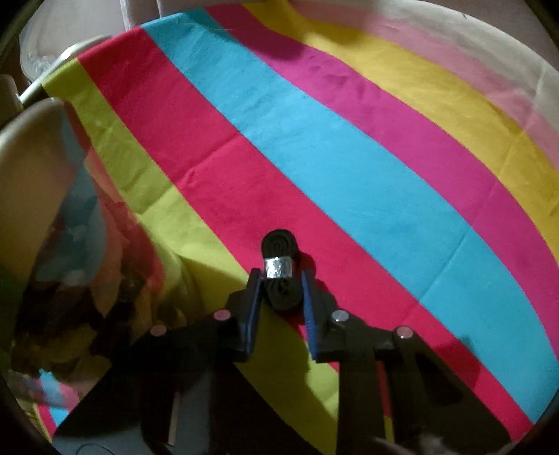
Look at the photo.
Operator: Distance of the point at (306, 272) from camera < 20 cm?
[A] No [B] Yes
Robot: B
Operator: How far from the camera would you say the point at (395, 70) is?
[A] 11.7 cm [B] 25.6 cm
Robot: A
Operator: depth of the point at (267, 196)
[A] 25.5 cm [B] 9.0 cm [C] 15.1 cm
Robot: C
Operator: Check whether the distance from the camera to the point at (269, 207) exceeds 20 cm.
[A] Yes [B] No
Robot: B
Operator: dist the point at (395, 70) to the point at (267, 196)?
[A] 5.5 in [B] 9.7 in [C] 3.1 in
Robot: A
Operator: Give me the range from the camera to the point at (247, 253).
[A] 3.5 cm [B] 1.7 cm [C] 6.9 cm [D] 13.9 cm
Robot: D
